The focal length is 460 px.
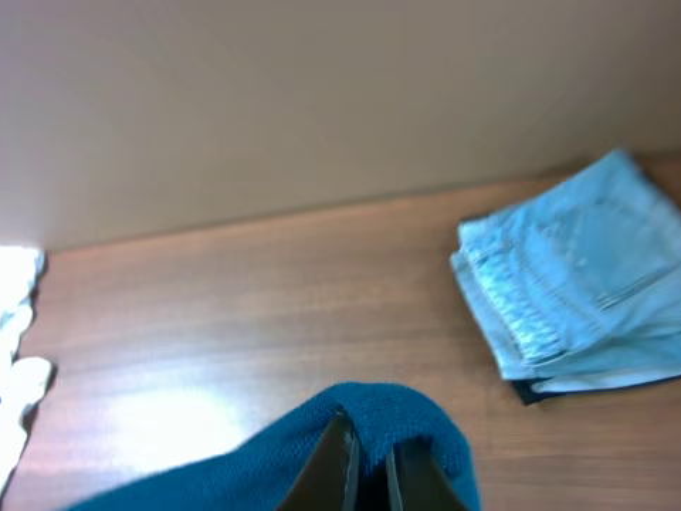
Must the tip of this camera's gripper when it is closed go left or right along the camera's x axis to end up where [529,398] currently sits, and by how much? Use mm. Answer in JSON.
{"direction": "right", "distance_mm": 205}

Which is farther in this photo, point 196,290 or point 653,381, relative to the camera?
point 196,290

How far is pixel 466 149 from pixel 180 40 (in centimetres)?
36.9

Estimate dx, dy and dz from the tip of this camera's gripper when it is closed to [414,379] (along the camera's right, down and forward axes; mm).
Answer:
(87, 122, 480)

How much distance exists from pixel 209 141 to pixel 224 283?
9.04 inches

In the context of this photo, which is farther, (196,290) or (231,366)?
(196,290)

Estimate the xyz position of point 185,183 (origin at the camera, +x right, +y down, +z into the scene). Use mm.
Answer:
(-227, -106, 700)

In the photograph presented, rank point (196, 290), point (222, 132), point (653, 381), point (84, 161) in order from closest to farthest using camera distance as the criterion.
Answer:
point (653, 381) < point (222, 132) < point (84, 161) < point (196, 290)

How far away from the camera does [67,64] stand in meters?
0.52

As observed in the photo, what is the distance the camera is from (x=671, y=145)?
59.8 cm

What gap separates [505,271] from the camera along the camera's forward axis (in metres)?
0.51

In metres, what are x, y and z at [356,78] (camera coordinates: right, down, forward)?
(0.019, -0.199, 0.518)

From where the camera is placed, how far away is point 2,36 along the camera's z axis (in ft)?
1.61

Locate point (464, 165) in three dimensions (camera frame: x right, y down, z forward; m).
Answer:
(0.179, -0.129, 0.646)

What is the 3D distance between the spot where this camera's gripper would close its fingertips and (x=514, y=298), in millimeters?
436

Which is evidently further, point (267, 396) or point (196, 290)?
point (196, 290)

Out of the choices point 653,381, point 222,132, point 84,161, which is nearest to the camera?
point 653,381

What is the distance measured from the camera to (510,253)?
1.716 feet

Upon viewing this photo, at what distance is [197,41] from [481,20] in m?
0.29

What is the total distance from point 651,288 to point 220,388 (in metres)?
0.55

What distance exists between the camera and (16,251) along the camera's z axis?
2.924ft

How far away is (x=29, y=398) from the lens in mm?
725

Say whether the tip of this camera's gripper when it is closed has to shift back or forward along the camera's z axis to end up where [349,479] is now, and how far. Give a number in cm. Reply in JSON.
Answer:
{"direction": "back", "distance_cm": 3.2}

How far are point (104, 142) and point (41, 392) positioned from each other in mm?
400

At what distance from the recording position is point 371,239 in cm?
70.3

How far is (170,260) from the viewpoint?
2.628ft

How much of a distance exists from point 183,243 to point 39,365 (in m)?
0.28
